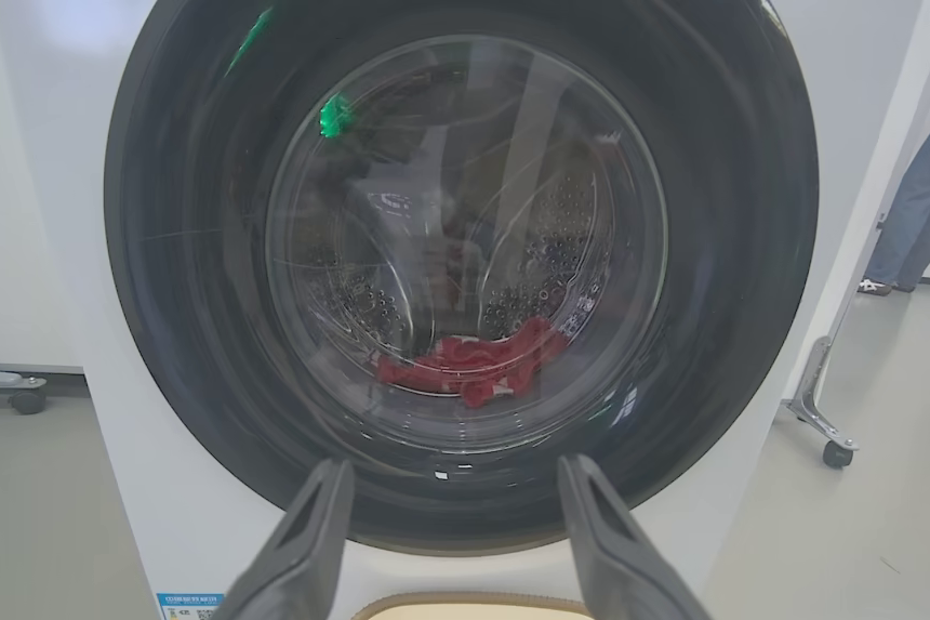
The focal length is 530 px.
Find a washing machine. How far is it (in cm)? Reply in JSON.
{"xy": [429, 214], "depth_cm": 40.9}
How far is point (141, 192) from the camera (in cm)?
30.4
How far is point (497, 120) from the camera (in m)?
0.362
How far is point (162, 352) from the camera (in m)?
0.343
